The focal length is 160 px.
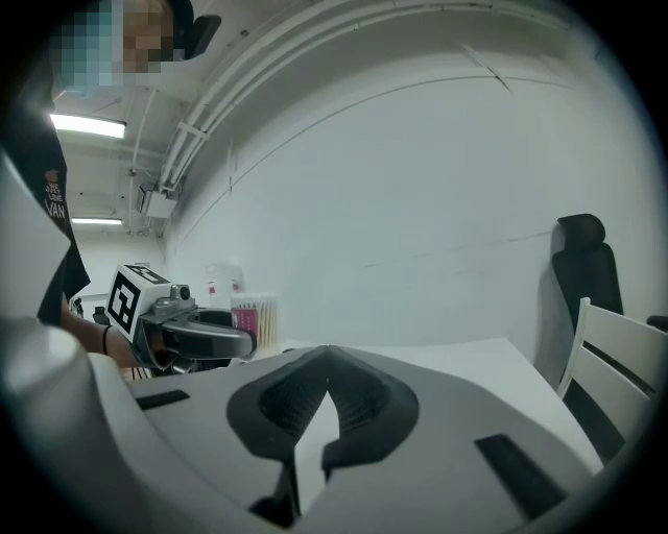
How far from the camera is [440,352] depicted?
0.397 metres

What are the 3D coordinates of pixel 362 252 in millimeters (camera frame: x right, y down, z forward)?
(166, -76, 804)

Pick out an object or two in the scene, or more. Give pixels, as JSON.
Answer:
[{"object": "container", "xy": [260, 322]}]

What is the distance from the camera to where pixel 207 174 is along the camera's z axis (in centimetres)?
164.6

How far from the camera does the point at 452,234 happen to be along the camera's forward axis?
0.607m

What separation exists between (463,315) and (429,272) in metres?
0.269

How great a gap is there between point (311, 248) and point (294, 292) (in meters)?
0.312

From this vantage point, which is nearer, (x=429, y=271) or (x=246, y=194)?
(x=429, y=271)

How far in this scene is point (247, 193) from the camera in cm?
121.4

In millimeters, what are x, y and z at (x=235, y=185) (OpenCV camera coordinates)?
(-939, -814, 1309)

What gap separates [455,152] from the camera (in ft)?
1.822

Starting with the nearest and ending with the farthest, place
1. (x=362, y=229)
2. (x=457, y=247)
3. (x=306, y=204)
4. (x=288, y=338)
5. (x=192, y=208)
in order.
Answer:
(x=457, y=247) → (x=362, y=229) → (x=306, y=204) → (x=288, y=338) → (x=192, y=208)

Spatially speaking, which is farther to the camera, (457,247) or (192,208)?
(192,208)

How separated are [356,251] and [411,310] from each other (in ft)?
1.335

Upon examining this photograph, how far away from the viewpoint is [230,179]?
134.8 cm

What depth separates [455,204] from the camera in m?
0.590

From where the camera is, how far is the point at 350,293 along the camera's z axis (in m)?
0.844

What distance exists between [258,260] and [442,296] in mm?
1217
